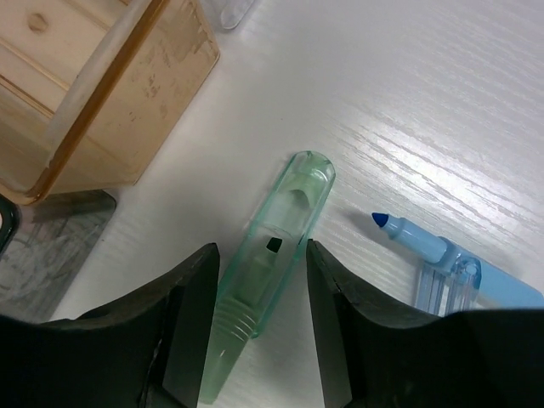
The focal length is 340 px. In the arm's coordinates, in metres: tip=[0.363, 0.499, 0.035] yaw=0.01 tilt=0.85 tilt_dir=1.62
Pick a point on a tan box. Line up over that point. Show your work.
Tan box: at (100, 76)
Spot straight below the gripper: (262, 249)
Offset right in the image ≈ -0.033 m
Offset up in the image ≈ 0.053 m
Image right, in the arm's axes = (cos(yaw), sin(yaw)) = (cos(0.01), sin(0.01)) = (1.000, 0.010)
Image up, in the arm's axes = (-sin(yaw), cos(yaw)) = (-0.010, 1.000)
Move = offset right × image right + offset up × image up = -0.033 × (1.000, 0.010) + 0.053 × (-0.010, 1.000) = (-0.034, 0.053) m
Goal = tip + move = (0.363, 0.499) + (-0.034, 0.053) = (0.329, 0.552) m
Distance to move = √((-0.034)² + 0.053²) = 0.063 m
Lined up before the move (within 0.02 m)? 0.063 ≥ 0.02, so no
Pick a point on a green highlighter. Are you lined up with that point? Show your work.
Green highlighter: at (252, 285)
Spot straight below the gripper: (262, 249)
Offset right in the image ≈ -0.005 m
Offset up in the image ≈ -0.016 m
Image right, in the arm's axes = (cos(yaw), sin(yaw)) = (cos(0.01), sin(0.01)) = (1.000, 0.010)
Image up, in the arm's axes = (-sin(yaw), cos(yaw)) = (-0.010, 1.000)
Move = offset right × image right + offset up × image up = -0.005 × (1.000, 0.010) + (-0.016) × (-0.010, 1.000) = (-0.005, -0.016) m
Goal = tip + move = (0.363, 0.499) + (-0.005, -0.016) = (0.358, 0.483) m
Distance to move = √((-0.005)² + (-0.016)²) = 0.017 m
Lined up (within 0.02 m)? 0.017 < 0.02, so yes
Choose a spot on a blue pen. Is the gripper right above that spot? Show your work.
Blue pen: at (454, 268)
Spot straight below the gripper: (262, 249)
Offset right in the image ≈ 0.075 m
Offset up in the image ≈ -0.005 m
Image right, in the arm's axes = (cos(yaw), sin(yaw)) = (cos(0.01), sin(0.01)) = (1.000, 0.010)
Image up, in the arm's axes = (-sin(yaw), cos(yaw)) = (-0.010, 1.000)
Move = offset right × image right + offset up × image up = 0.075 × (1.000, 0.010) + (-0.005) × (-0.010, 1.000) = (0.075, -0.004) m
Goal = tip + move = (0.363, 0.499) + (0.075, -0.004) = (0.438, 0.495) m
Distance to move = √(0.075² + (-0.004)²) = 0.075 m
Lined up (within 0.02 m)? 0.075 ≥ 0.02, so no
